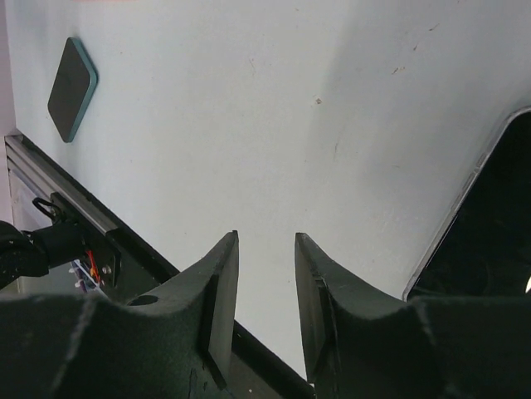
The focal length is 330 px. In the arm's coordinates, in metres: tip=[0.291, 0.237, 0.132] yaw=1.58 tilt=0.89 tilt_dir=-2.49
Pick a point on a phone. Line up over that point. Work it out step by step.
Phone: pixel (76, 79)
Where the gripper would land: (360, 196)
Error right in the picture ≈ -0.380 m
Error up in the picture ≈ 0.114 m
Picture right, in the arm's axes = (cos(yaw), sin(yaw)) = (cos(1.58), sin(1.58)) = (-0.009, 1.000)
Picture up, in the arm's axes = (-sin(yaw), cos(yaw)) = (-1.000, -0.009)
Move = error right * picture right + error up * picture up = -0.380 * (-0.009, 1.000) + 0.114 * (-1.000, -0.009) = (-0.111, -0.381) m
Goal = tip + move = (0.291, 0.237) + (-0.111, -0.381) = (0.180, -0.144) m
Distance to move = sqrt((-0.111)^2 + (-0.381)^2) = 0.397 m
Lined up to begin with (within 0.02 m)? 0.397 >= 0.02, so no
